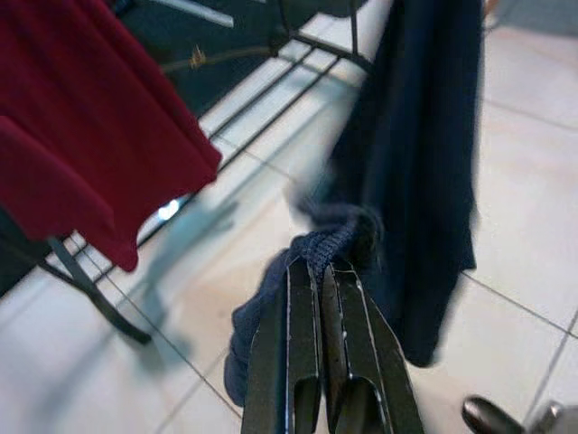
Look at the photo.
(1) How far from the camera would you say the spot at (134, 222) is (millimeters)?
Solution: It's 721 mm away.
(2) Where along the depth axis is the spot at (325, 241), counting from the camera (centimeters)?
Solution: I'd estimate 10.3 cm.
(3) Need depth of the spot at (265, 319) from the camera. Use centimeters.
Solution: 8.0 cm from the camera.
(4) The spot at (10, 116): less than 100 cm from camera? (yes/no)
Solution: yes
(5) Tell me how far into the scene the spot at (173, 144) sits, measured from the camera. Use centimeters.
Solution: The spot at (173, 144) sits about 67.9 cm away.
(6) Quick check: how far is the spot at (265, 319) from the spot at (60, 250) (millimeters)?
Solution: I get 1004 mm.
